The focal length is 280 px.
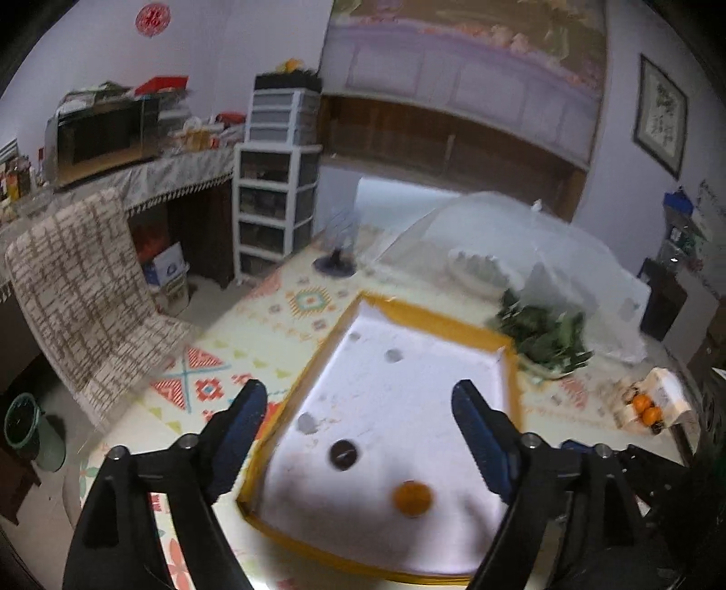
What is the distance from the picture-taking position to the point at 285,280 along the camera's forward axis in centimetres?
45.6

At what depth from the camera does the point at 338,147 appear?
58.17 inches

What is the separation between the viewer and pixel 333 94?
1.170 m

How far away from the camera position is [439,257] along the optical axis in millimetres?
522

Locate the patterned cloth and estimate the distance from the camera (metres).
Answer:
(254,336), 0.340 metres

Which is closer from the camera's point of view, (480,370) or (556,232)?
(480,370)

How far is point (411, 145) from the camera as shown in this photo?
4.465 feet

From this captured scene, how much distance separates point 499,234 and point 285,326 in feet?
1.537

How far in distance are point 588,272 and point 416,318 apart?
1.538 feet

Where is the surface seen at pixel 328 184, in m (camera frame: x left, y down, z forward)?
(0.183, -0.710, 1.490)

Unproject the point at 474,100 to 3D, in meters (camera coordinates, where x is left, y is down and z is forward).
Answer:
(-0.563, -1.020, 1.001)

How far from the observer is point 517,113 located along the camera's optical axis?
38.01 inches

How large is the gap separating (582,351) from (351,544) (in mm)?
431

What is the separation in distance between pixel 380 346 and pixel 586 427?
0.342 m

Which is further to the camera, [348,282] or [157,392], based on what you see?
[348,282]

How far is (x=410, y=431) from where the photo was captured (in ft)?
0.865

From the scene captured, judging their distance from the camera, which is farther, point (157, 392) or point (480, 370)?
point (480, 370)

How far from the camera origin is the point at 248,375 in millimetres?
290
